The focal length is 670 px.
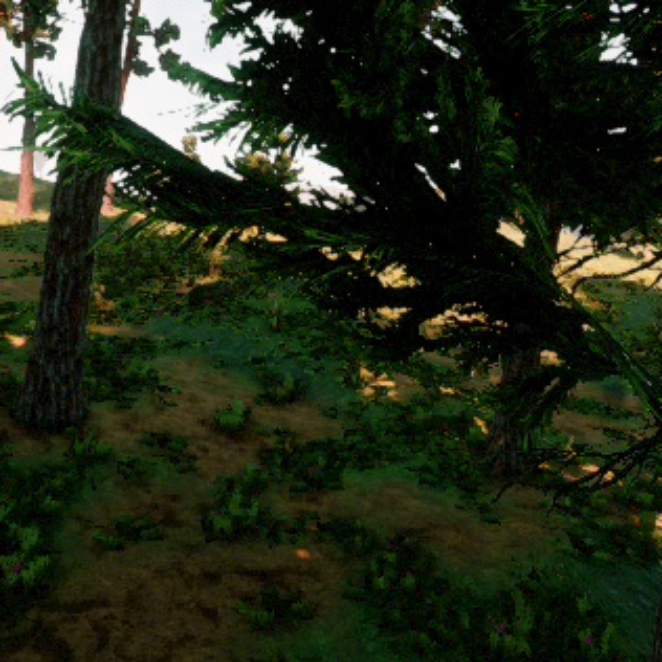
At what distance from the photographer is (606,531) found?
952 cm

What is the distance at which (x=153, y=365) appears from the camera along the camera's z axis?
15.9 meters

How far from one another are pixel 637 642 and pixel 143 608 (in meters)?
5.43

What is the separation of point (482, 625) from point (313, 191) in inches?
243

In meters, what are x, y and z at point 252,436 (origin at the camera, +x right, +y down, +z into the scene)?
(-1.44, 1.91, 12.51)

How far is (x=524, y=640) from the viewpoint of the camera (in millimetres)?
7139

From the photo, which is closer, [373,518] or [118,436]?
[373,518]

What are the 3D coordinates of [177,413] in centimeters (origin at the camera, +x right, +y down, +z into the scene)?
(-294, 155, 1299)

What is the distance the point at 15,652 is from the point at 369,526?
4.42m

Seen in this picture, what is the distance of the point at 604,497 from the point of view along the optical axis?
38.2 feet

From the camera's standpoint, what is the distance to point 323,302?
346 cm

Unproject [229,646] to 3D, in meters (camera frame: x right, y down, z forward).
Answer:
(-1.02, 3.16, 6.97)

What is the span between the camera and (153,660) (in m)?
6.65

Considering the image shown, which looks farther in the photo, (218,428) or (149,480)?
(218,428)

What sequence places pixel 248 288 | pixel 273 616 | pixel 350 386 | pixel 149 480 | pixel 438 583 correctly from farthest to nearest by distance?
pixel 248 288
pixel 350 386
pixel 149 480
pixel 438 583
pixel 273 616

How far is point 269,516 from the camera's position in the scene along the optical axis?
946 cm

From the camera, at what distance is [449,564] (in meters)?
8.43

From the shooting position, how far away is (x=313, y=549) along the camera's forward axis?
28.8 ft

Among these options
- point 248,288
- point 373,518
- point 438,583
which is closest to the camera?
point 438,583

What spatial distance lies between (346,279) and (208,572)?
6.07 meters

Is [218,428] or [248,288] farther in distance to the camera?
[248,288]

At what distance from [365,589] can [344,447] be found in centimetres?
410

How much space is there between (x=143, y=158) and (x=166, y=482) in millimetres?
8467
